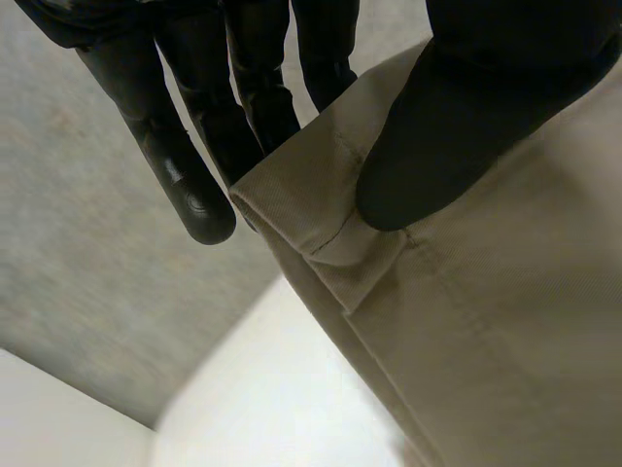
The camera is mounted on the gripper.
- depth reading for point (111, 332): 61.5 centimeters.
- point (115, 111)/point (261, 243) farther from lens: Point (261, 243).
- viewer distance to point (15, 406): 51.0 centimeters.
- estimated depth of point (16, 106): 52.3 centimeters.
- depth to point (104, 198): 57.6 centimeters.
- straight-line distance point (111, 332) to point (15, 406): 14.8 centimeters.
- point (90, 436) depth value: 55.4 centimeters.
